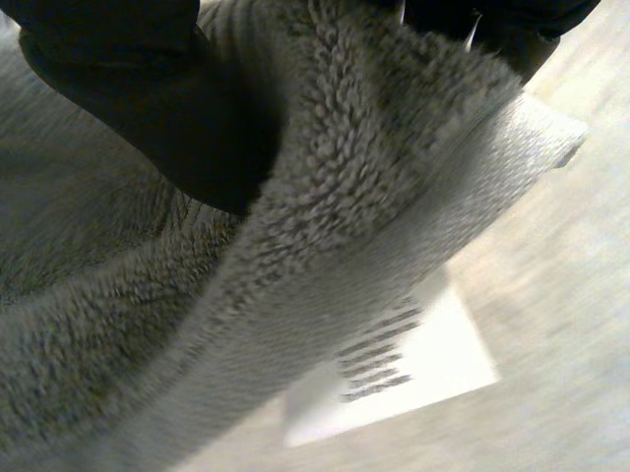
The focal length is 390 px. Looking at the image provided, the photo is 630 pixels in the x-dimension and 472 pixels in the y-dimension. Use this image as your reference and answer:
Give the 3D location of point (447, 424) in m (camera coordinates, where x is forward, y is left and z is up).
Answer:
(0.494, -0.174, -0.246)

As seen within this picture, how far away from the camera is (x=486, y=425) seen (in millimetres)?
490

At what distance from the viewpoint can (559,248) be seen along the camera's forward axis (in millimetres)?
565

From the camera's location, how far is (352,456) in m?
0.490

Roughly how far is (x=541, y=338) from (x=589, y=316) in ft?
0.271

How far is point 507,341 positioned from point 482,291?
0.239ft

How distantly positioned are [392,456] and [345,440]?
6.2 centimetres

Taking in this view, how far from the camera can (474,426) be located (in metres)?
0.491

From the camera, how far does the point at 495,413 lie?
0.494 metres

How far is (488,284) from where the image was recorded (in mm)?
549

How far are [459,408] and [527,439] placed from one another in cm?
8.8

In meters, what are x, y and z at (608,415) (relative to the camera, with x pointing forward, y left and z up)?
(0.493, -0.381, -0.235)

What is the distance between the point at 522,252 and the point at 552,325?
4.28 inches

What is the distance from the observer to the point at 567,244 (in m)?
0.566

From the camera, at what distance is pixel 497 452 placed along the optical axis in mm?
479

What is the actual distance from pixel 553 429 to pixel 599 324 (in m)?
0.159

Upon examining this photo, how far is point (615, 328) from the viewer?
1.730 ft

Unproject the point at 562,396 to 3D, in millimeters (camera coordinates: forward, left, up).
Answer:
(501, -328, -214)
